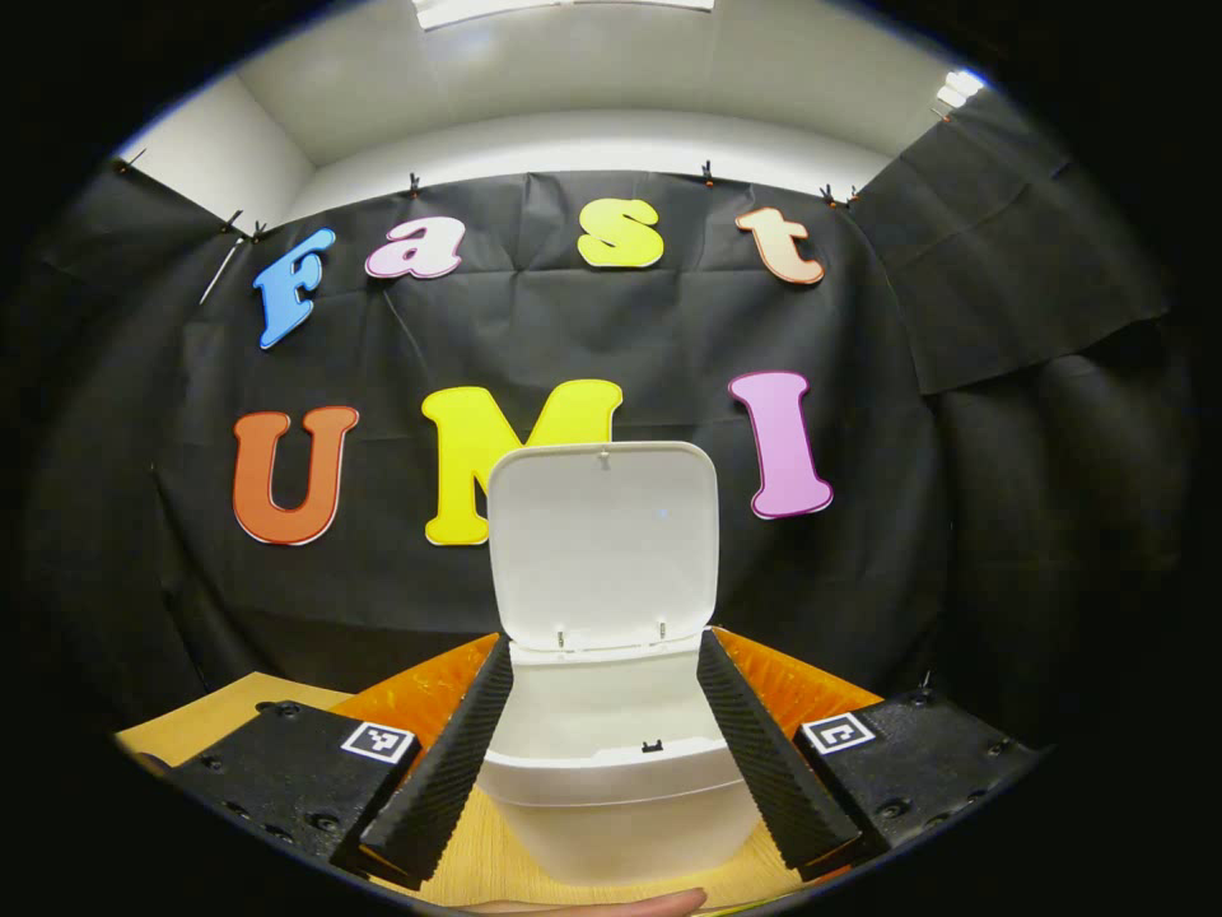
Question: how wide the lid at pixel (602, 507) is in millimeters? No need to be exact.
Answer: 178 mm

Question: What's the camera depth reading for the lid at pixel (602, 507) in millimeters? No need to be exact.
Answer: 303 mm

